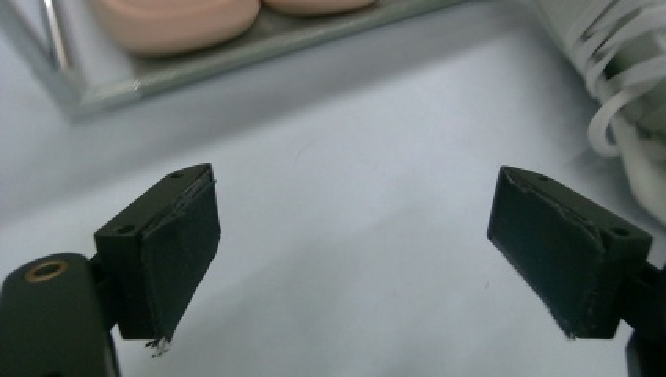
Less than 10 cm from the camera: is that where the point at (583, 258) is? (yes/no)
yes

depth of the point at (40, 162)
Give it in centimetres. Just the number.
15.5

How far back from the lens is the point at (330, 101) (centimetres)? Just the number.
18.8

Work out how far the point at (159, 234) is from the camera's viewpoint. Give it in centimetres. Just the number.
6.7

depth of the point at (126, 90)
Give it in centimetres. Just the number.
17.1

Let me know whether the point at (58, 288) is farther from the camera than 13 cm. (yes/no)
no

